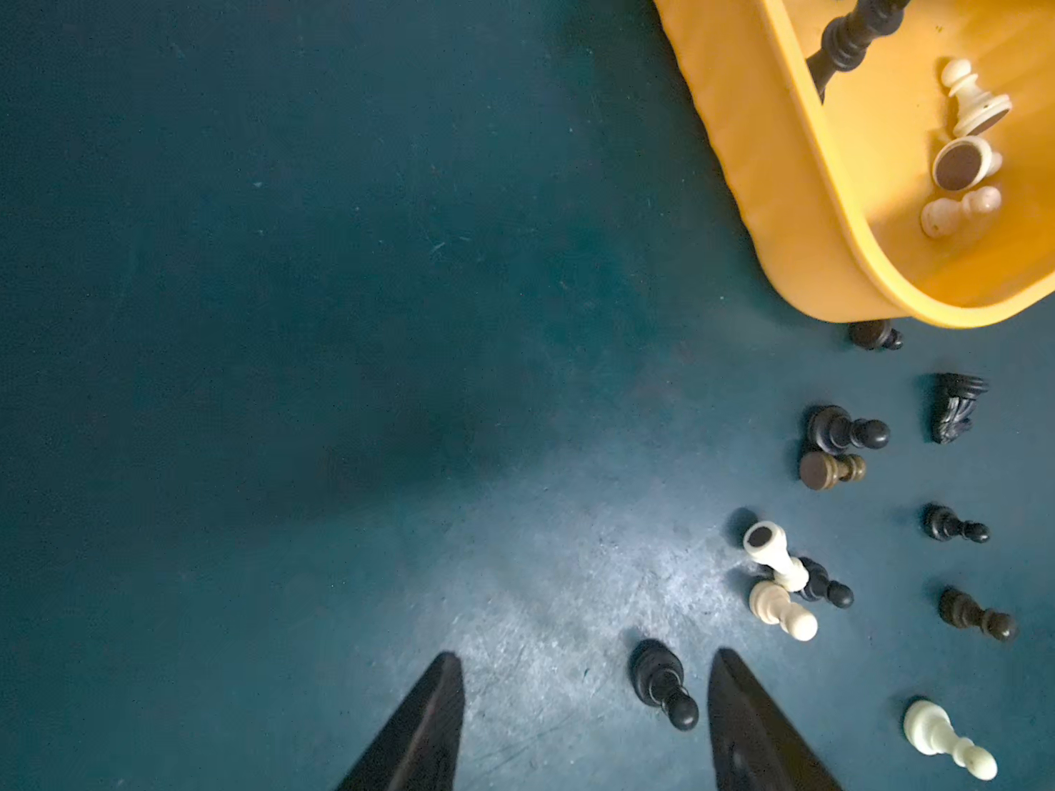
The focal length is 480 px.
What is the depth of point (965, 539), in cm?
23.2
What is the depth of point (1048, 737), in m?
0.245
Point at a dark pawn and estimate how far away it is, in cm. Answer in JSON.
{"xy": [653, 668], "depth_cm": 18.5}
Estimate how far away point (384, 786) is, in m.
0.064
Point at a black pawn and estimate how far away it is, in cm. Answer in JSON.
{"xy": [943, 525], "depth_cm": 22.1}
